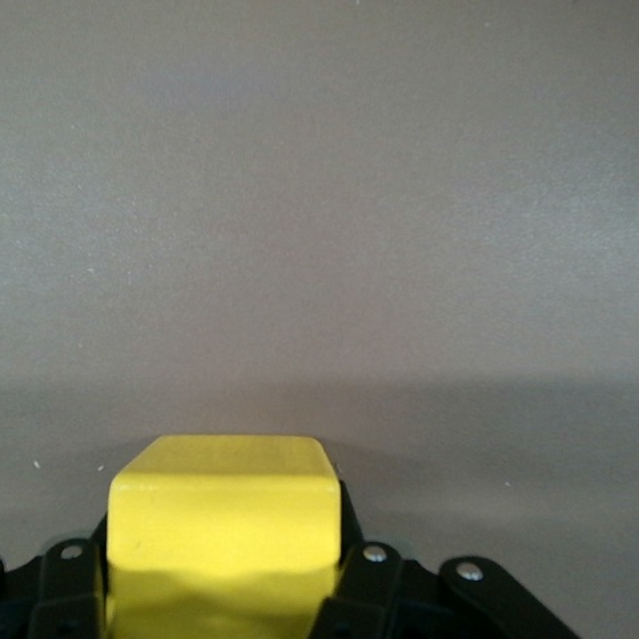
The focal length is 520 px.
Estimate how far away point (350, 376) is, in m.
0.155
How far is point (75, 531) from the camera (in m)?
0.158
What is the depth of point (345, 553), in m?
0.118
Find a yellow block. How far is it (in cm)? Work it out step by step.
Location: (224, 522)
Opposite edges: (108, 537), (338, 537)
Size in pixels = 338 − 108 = 230 px
True size ≈ 4.9 cm
Depth = focal length × true size / size in pixels = 520 × 4.9 / 230 = 11.1 cm
